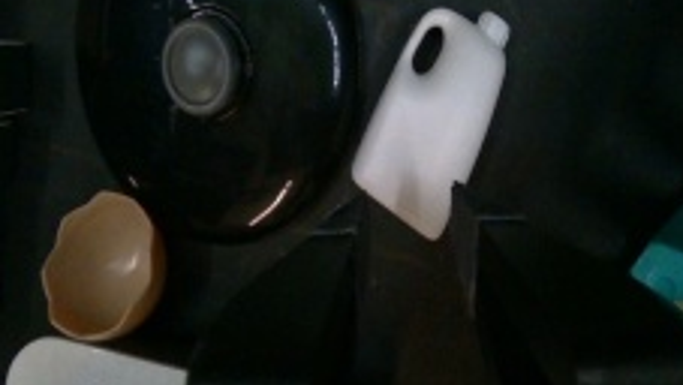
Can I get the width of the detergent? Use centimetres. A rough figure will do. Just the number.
4
